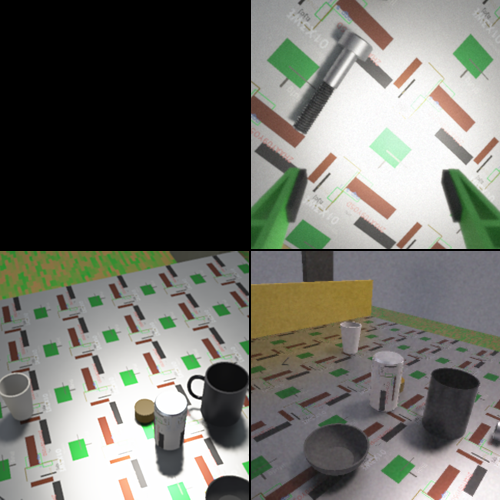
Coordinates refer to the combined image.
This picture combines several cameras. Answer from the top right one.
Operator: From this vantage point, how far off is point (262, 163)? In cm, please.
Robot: 38.0
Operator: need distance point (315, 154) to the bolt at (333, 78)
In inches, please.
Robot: 4.1
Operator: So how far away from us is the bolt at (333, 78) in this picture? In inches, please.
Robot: 13.6
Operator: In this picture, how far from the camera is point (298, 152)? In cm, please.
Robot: 38.6
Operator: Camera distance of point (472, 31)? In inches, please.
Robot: 15.6
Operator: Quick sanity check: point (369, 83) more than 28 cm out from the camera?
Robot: yep
